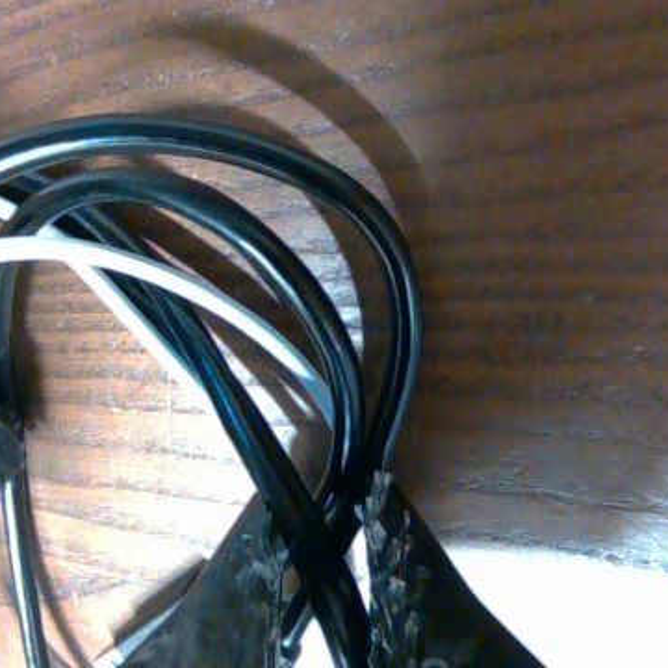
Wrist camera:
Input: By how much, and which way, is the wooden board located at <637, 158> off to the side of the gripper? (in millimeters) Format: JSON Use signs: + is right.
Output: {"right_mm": 37}
